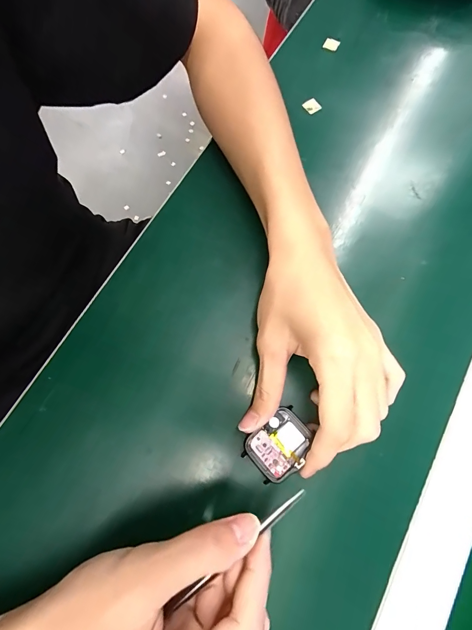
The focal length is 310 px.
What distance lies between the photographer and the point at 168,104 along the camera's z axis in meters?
1.320

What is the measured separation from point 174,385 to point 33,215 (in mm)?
346

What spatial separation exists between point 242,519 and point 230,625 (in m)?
0.043

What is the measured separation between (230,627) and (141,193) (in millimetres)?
1265

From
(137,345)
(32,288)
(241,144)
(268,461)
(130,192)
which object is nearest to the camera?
(268,461)

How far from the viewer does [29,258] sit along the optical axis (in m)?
0.455

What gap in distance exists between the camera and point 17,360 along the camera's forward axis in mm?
439

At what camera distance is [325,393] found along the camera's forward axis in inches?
7.31

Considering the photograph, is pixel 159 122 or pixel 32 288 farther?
pixel 159 122

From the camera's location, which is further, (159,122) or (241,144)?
(159,122)

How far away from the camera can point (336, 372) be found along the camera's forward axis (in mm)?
179

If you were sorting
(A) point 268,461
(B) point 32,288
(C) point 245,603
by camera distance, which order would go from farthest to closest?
(B) point 32,288
(A) point 268,461
(C) point 245,603

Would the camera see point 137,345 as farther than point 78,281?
No

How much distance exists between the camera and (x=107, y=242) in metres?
0.466

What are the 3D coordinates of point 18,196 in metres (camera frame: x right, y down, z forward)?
(-0.305, -0.166, 0.431)

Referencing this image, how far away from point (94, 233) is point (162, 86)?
118.2 centimetres

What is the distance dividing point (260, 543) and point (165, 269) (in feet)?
0.714

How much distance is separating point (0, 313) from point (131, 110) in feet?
3.921

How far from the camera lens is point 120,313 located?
292 mm

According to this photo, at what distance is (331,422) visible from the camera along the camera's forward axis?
185mm

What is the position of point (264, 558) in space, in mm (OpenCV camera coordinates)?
(16, 135, 170)

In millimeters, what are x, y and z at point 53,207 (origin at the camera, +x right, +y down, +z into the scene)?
(-265, -156, 445)

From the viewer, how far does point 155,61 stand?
0.286m
